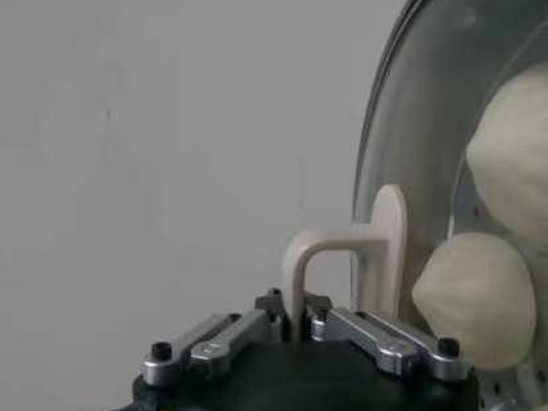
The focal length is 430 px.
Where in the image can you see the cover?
[463, 99]

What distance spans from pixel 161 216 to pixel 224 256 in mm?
83

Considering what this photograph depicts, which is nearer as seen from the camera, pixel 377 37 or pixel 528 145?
pixel 528 145

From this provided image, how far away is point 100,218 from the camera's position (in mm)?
474

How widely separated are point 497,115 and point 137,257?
1.296ft

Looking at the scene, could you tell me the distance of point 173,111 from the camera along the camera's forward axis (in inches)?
18.60

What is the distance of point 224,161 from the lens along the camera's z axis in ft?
1.58

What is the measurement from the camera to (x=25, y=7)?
1.494 ft

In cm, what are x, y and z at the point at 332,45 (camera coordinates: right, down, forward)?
(6.5, -17.8, 48.0)

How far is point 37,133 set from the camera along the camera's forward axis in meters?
0.46

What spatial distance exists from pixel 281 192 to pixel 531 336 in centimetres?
30.5

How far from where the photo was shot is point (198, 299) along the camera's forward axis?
488 millimetres

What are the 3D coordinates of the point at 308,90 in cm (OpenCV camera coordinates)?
(3.9, -12.9, 48.3)

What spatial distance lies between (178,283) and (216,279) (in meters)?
0.04

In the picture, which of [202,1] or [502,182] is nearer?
[502,182]

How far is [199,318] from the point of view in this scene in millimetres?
489

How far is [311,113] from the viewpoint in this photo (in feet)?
1.59
